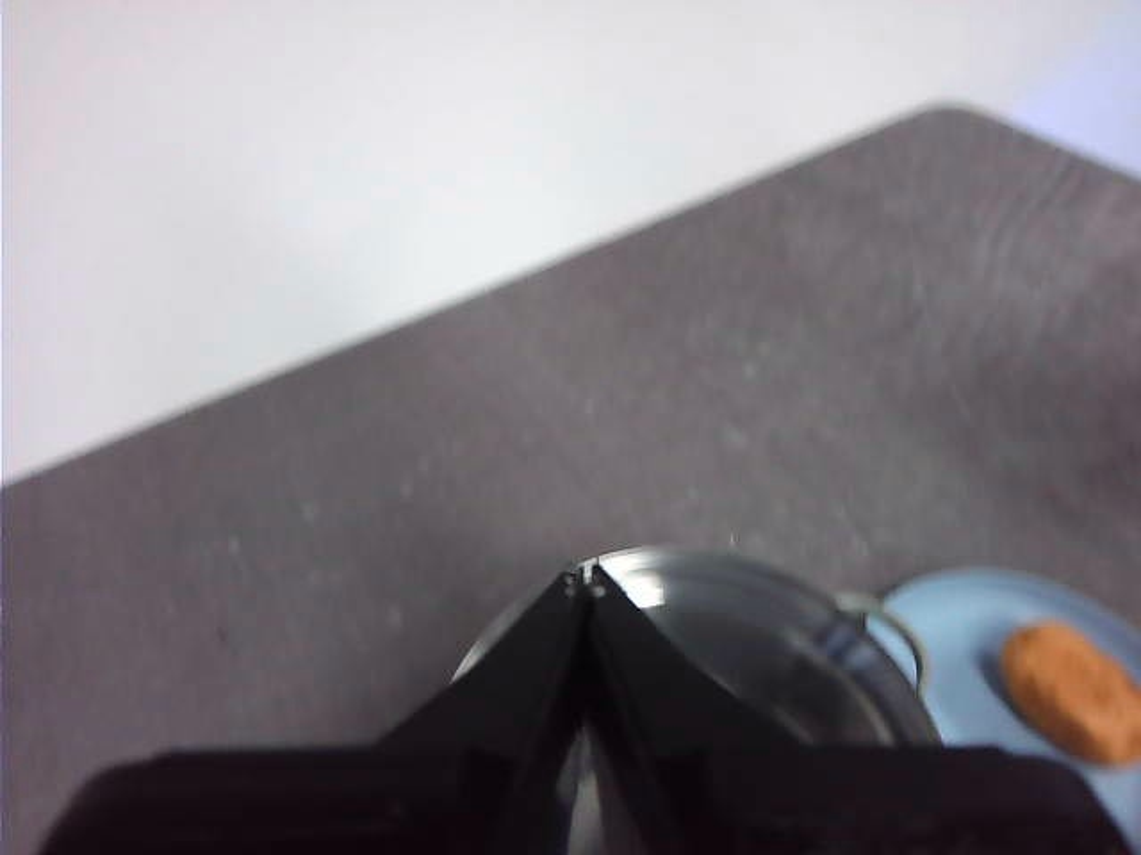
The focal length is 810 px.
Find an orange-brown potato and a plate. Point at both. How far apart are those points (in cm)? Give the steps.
Orange-brown potato: at (1072, 690), depth ≈ 48.1 cm
Plate: at (965, 610), depth ≈ 56.6 cm
Offset across the image ≈ 3.7 cm
Depth offset = 56.6 - 48.1 = 8.5 cm
Straight-line distance = √(offset across the image² + depth offset²) = √(3.7² + 8.5²) = 9.3 cm
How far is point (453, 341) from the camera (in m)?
0.84
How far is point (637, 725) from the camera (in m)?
0.08
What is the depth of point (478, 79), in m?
0.73
